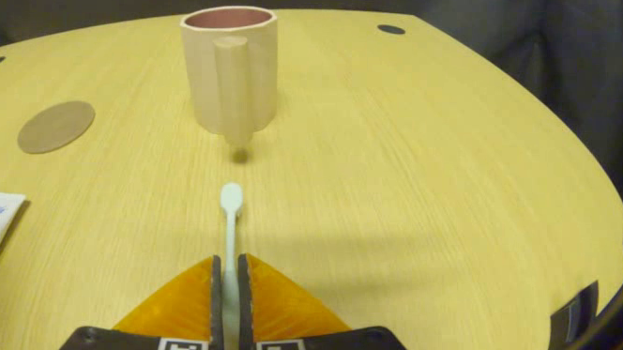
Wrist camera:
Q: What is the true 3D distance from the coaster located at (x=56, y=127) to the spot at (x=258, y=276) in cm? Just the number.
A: 28.1
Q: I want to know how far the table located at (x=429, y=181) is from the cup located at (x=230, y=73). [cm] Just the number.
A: 18.2
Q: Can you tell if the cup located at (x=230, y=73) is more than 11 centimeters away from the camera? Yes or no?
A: Yes.
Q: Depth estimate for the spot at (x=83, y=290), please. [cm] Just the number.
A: 13.5
